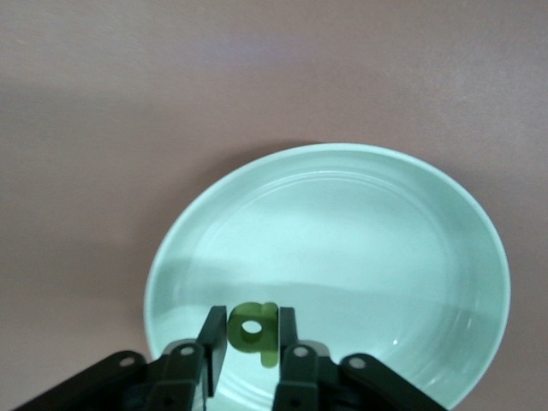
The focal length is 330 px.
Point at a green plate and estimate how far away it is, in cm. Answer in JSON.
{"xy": [356, 235], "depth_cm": 18.9}
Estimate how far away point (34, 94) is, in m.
0.167
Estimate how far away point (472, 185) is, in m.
0.188
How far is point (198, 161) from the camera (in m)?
0.180
